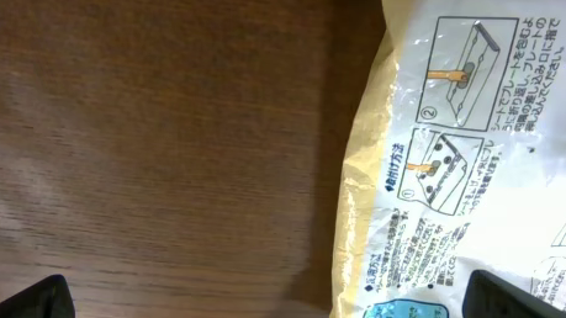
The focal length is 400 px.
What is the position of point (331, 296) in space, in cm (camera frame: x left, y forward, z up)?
(-2.3, 19.6, -6.7)

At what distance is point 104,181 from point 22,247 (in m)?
0.06

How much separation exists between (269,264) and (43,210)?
0.343 feet

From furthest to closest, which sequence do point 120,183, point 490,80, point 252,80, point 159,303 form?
point 159,303 → point 120,183 → point 252,80 → point 490,80

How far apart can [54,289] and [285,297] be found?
128 mm

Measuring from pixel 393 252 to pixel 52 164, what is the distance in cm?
14.3

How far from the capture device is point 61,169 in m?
0.17

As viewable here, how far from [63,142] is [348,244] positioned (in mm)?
121

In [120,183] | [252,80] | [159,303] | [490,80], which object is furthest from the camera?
[159,303]

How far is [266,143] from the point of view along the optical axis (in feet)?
0.52

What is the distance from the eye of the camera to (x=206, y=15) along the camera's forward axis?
0.449ft

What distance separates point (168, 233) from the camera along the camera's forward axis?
180mm

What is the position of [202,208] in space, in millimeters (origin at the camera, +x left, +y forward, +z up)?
(35, 174, -22)

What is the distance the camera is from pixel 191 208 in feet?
0.57

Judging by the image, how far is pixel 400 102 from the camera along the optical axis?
0.425 feet

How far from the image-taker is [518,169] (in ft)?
0.45

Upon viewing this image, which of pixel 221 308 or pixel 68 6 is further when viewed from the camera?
pixel 221 308

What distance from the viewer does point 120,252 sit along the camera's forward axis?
0.18m

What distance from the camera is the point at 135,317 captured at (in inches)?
8.04

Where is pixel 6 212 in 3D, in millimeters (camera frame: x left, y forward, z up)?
(124, 175, -24)

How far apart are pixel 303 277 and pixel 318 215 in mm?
37

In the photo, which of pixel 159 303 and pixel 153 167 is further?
pixel 159 303
